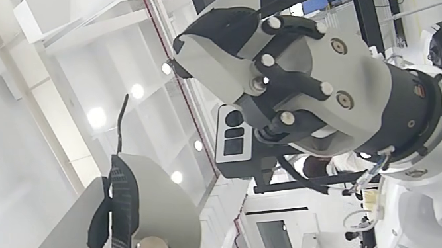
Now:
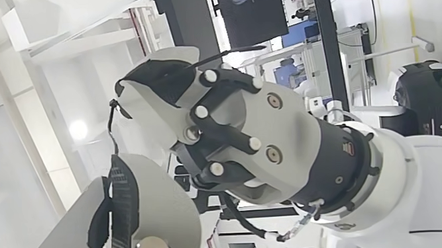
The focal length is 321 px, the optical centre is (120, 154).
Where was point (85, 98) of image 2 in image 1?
[102, 85]
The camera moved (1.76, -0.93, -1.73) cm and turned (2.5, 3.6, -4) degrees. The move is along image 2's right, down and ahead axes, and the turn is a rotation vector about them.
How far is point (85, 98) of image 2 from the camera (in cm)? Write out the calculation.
Match in image 1: (102, 85)
Lens distortion: small
Corrected for the turn = (102, 85) rotated by (-2.5, -3.6, 4) degrees = (86, 97)
Shift in x = 86 - 85 = 1 px, too small to triangulate
Estimated depth ≈ 386.0 cm
